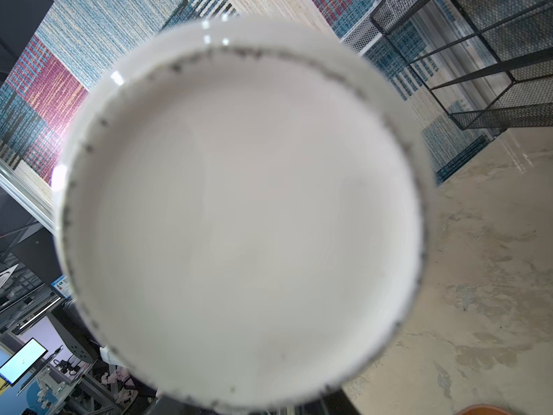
Q1. i need the depth for pixel (466, 127)
A1. 52.4 cm

Q2. the depth at pixel (456, 393)?
A2. 30.5 cm

Q3. Check if pixel (524, 166) is closer to camera than pixel (19, 193). Yes or no?
A3. yes

Q4. Pixel (186, 380) and pixel (515, 279): how much farther off is the second one?
A4. 29.9 cm

Q5. What is the distance between the camera and pixel (447, 63)?
A5. 59.3 cm

